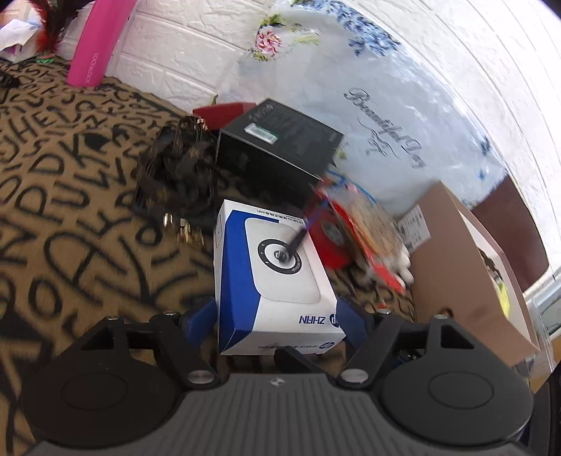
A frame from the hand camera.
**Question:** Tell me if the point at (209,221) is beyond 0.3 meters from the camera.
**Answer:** No.

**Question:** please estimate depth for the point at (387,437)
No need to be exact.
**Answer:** 0.04 meters.

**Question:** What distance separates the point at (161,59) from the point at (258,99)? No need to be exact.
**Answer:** 0.17 meters.

